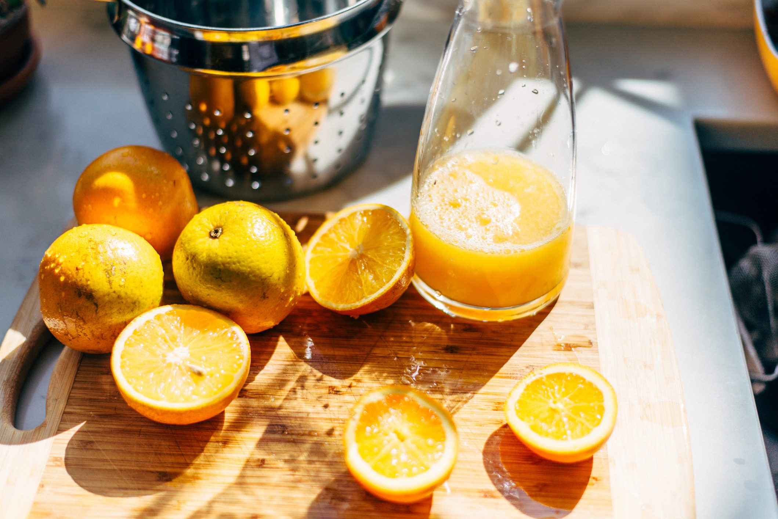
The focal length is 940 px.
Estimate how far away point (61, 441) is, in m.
0.50
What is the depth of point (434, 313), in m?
0.57
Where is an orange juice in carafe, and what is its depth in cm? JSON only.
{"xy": [491, 231], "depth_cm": 52.8}
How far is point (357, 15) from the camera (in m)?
0.54
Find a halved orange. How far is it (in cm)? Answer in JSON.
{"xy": [180, 364], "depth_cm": 49.6}
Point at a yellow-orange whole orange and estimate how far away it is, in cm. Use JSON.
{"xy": [240, 265], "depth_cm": 50.8}
